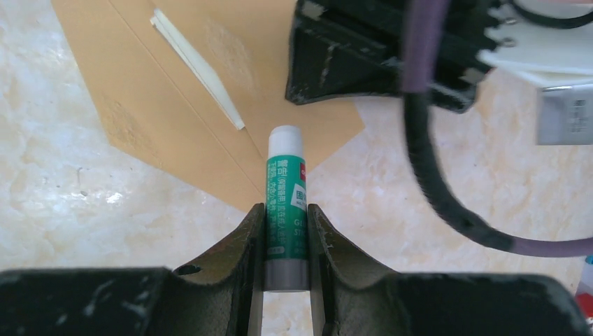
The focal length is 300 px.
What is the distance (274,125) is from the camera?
0.244m

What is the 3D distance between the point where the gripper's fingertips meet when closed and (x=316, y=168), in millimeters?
123

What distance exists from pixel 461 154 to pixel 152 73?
299 millimetres

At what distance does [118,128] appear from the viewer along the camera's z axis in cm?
21.0

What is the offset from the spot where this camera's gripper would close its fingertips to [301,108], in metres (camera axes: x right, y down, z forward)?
(0.008, -0.071, 0.099)

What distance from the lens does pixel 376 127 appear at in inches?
10.87

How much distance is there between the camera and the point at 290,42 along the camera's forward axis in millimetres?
171

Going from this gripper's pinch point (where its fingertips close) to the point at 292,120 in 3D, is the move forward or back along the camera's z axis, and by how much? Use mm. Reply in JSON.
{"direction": "forward", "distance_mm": 99}

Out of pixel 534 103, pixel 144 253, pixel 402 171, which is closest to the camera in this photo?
pixel 144 253

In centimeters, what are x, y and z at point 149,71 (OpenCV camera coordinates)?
(-10.2, -6.8, 20.9)

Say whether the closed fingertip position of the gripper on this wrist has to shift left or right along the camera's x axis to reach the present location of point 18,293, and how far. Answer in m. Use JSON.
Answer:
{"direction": "left", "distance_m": 0.025}

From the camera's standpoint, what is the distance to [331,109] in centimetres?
25.7

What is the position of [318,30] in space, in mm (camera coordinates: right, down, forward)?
(11, -69, 150)

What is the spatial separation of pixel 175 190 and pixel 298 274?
0.509 feet

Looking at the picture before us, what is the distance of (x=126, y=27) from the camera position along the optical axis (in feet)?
0.650

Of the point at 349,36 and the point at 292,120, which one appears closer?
the point at 349,36

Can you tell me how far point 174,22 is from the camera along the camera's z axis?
0.674 ft

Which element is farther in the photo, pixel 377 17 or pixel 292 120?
pixel 292 120

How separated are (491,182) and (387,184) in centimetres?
13.9

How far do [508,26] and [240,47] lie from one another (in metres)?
0.165

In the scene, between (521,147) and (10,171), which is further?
(521,147)

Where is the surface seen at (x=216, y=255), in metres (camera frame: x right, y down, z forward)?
(-0.022, 0.024, 0.084)

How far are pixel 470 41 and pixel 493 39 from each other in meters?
0.015

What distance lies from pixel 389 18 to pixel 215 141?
15.2cm

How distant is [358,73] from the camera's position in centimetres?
17.6

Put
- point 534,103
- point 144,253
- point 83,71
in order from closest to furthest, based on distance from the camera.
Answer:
1. point 83,71
2. point 144,253
3. point 534,103

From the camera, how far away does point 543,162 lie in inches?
14.12
